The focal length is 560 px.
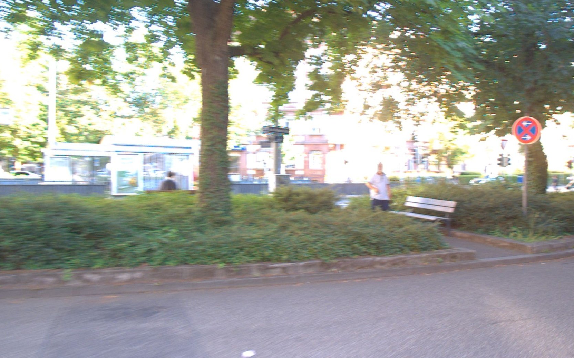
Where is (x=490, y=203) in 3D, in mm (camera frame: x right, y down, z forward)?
(4764, 556, 12877)

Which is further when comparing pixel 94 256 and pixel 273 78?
pixel 273 78

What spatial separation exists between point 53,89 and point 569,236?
38.1 metres

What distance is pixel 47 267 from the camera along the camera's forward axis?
25.5 feet

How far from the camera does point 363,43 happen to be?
20.0 meters

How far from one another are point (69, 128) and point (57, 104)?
197 inches

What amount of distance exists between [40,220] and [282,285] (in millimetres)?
3464

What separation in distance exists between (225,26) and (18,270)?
548 centimetres

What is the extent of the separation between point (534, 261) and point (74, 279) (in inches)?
309

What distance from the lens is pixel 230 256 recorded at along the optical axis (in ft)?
27.3

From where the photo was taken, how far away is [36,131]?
4400 centimetres

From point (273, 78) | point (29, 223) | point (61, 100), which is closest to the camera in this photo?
point (29, 223)

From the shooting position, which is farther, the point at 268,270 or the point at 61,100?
the point at 61,100

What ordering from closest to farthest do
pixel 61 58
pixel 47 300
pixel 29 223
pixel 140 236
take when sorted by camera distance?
pixel 47 300 → pixel 29 223 → pixel 140 236 → pixel 61 58

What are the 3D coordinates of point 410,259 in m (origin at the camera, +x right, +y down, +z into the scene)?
(2.05, 1.28, 9.21)

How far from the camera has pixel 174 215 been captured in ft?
33.0

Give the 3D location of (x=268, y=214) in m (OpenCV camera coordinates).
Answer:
(-0.35, 0.67, 10.88)

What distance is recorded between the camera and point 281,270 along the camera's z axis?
8304mm

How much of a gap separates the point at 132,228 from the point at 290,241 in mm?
2416

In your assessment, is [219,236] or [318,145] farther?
[318,145]

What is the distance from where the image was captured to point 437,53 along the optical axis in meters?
12.3

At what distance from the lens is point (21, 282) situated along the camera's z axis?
292 inches

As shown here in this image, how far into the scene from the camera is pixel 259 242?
28.3 ft
